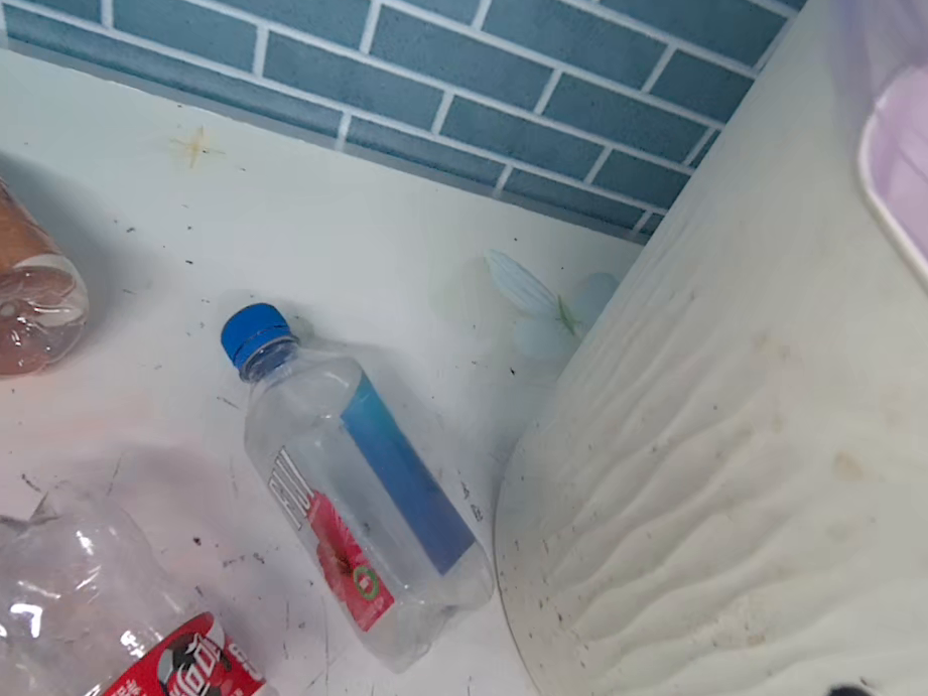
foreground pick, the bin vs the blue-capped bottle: The bin.
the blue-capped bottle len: 161 mm.
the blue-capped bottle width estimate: 59 mm.
